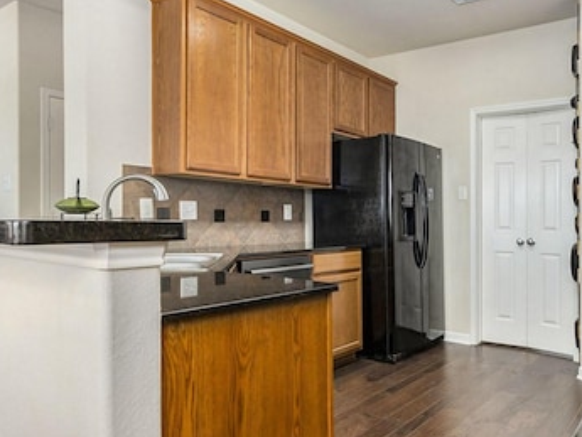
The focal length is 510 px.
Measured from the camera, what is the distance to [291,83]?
3.56 meters

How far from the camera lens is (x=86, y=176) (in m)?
2.86

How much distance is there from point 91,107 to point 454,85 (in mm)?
2876

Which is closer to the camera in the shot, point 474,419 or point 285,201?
point 474,419

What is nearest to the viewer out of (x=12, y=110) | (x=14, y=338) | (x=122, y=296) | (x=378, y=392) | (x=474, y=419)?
(x=122, y=296)

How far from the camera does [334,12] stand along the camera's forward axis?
3.83 meters

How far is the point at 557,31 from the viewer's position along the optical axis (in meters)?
3.71

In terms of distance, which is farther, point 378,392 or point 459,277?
point 459,277

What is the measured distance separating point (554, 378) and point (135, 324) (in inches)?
121

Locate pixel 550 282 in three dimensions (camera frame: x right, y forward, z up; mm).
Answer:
(2080, 3813, -515)

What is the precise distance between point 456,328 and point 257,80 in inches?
103

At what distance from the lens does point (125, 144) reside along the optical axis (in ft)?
9.93

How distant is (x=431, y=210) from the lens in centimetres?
413

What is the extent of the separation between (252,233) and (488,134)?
2.15 m

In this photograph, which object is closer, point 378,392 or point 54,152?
point 378,392

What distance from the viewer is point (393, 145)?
3.74 meters

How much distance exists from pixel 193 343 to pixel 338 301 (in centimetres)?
261

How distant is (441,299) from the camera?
14.0 feet

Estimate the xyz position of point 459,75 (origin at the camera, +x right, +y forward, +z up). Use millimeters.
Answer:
(1466, 4257, 1243)

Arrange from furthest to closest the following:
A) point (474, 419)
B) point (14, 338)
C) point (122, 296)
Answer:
point (474, 419) > point (14, 338) > point (122, 296)

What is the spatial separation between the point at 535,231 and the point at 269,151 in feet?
7.35

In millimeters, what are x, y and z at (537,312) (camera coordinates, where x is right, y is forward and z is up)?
(2001, 3884, -769)

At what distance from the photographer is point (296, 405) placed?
1.41m
